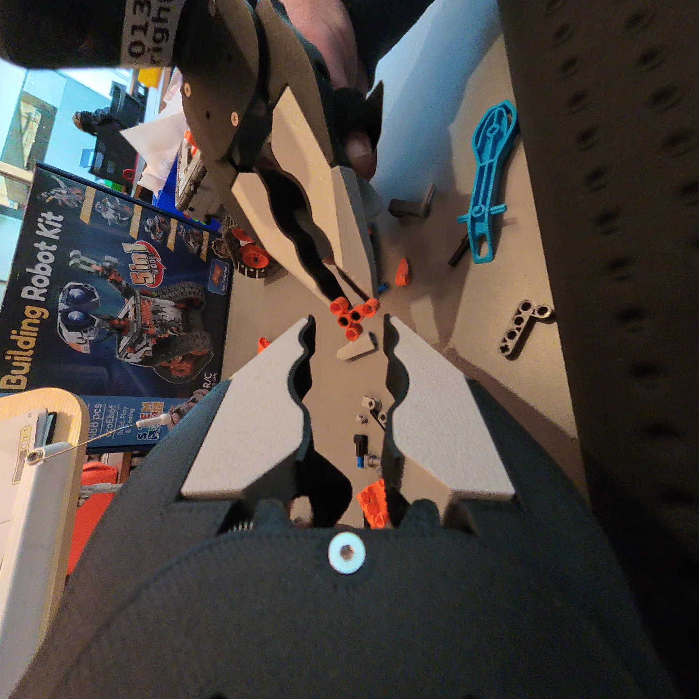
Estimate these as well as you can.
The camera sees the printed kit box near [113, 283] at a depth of 0.363 m.
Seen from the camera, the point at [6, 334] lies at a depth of 0.301 m.
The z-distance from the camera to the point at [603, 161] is 0.128 m.
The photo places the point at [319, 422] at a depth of 0.266 m.
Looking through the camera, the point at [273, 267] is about 0.366 m away.
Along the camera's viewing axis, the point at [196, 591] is 0.045 m out.
